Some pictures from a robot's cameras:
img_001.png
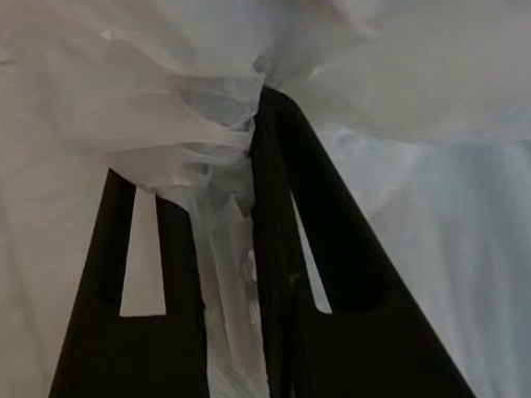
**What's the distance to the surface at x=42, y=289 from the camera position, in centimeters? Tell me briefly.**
Maybe 46.0 centimeters.

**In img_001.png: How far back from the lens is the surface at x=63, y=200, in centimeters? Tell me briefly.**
Depth: 42.4 centimeters.

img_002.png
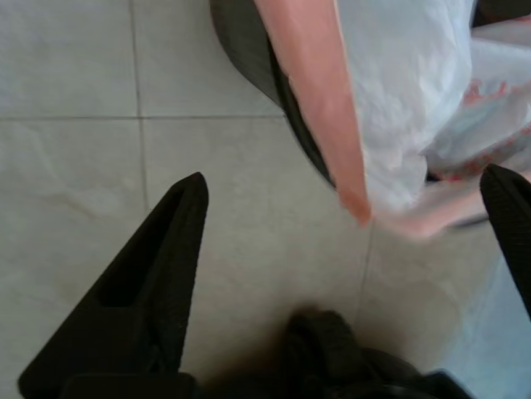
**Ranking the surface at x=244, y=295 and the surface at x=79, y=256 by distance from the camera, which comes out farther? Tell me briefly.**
It would be the surface at x=244, y=295.

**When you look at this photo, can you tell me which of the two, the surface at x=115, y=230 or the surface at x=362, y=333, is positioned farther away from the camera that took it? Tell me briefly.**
The surface at x=362, y=333 sits farther back.

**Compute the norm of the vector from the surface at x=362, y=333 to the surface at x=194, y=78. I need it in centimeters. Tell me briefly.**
They're about 48.4 centimeters apart.

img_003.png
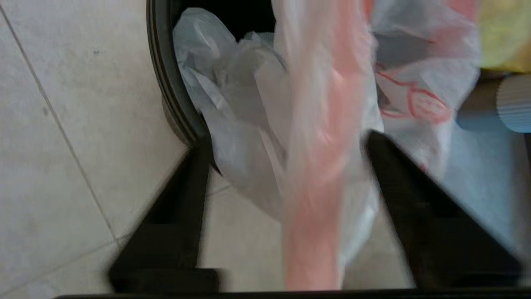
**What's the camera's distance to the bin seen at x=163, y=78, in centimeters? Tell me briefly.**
About 15.4 centimeters from the camera.

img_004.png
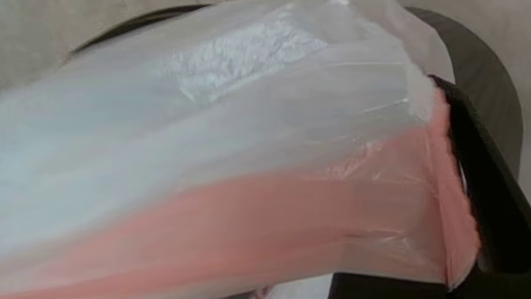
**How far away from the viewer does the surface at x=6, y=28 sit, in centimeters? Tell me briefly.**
Around 64.6 centimeters.

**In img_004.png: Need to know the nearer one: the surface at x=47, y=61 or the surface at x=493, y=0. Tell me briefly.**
the surface at x=493, y=0

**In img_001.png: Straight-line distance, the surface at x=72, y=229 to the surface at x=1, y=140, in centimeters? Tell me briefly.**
roughly 8.1 centimeters

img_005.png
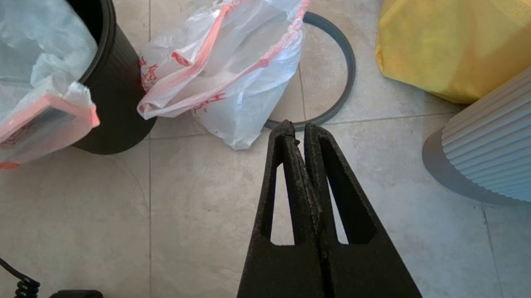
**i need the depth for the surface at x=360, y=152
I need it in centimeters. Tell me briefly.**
About 66.6 centimeters.

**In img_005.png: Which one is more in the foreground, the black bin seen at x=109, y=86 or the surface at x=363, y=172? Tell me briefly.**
The black bin seen at x=109, y=86 is closest.

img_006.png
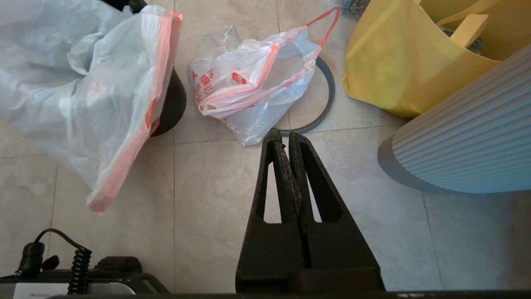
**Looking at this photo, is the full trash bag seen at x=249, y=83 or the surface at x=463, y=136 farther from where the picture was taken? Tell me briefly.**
The full trash bag seen at x=249, y=83 lies farther out.

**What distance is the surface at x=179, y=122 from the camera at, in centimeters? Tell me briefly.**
69.7 centimeters or so.

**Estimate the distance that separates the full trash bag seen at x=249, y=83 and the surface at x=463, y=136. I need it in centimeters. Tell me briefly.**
About 38.2 centimeters apart.

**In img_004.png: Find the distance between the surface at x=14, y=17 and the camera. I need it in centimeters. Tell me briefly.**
Somewhere near 63.7 centimeters.

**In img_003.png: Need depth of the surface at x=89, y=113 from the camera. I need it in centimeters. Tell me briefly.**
It's 36.4 centimeters away.

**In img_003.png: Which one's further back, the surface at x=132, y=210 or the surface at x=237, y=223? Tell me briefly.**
The surface at x=237, y=223 is deeper.

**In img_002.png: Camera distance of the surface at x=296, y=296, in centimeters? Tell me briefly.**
Around 58.1 centimeters.

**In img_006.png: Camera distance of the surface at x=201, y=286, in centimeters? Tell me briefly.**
Somewhere near 60.3 centimeters.

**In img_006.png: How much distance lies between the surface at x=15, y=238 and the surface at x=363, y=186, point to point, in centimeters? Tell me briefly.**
Looks like 85.1 centimeters.

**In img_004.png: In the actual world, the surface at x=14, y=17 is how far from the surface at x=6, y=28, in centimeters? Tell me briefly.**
~1.7 centimeters

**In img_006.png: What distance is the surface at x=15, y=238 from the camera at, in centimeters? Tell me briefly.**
64.1 centimeters or so.

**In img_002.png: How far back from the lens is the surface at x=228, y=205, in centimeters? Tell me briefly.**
It's 48.8 centimeters away.

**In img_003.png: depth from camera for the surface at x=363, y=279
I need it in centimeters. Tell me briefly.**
Its depth is about 59.6 centimeters.

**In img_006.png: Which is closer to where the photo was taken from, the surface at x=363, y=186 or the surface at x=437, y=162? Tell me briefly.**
The nearer one is the surface at x=437, y=162.

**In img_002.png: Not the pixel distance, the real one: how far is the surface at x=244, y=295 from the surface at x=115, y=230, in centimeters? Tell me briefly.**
Around 18.9 centimeters, point to point.

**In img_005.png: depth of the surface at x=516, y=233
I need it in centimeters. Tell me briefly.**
64.0 centimeters, roughly.

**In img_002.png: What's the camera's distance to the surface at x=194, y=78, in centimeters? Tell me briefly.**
It's 41.7 centimeters away.

